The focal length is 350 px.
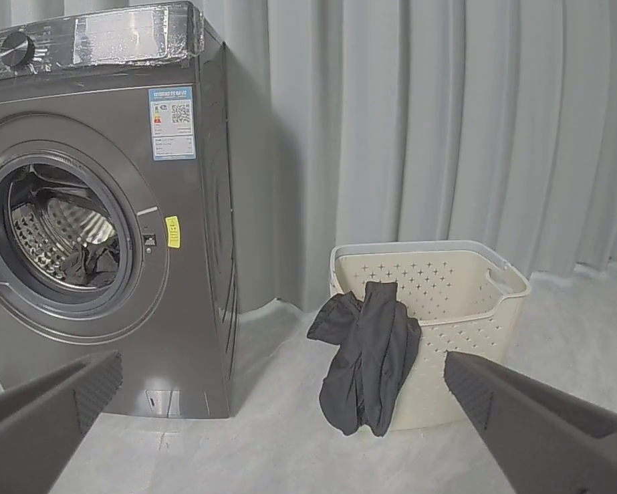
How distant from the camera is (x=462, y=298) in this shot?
34.73 inches

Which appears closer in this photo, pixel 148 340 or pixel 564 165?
pixel 148 340

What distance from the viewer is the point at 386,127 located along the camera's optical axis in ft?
3.067

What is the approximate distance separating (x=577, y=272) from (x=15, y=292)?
1915 millimetres

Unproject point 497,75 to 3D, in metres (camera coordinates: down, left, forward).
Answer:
(-0.495, -0.589, 0.905)

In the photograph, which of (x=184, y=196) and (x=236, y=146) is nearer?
(x=184, y=196)

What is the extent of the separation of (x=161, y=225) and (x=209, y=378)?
351 mm

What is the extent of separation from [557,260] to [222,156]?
133.7 cm

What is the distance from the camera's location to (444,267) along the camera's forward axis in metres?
0.858

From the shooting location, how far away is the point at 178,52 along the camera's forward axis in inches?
16.72

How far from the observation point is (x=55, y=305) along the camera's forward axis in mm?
602

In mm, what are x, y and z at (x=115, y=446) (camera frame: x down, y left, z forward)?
(465, 414, 672)

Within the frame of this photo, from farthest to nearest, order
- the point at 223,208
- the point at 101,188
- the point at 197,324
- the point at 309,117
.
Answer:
the point at 309,117 > the point at 223,208 > the point at 197,324 > the point at 101,188

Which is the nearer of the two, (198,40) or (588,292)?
(198,40)

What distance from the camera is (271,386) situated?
0.891 metres

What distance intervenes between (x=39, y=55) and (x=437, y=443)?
1.072 metres

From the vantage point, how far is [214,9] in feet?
2.529

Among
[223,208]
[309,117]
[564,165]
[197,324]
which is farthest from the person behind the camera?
[564,165]

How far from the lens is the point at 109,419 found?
73.2 centimetres

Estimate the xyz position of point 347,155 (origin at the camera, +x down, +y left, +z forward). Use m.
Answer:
(-0.272, -0.122, 1.018)

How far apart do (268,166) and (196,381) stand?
1.983 feet

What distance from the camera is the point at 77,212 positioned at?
813 mm

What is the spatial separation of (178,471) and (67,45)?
0.824 metres
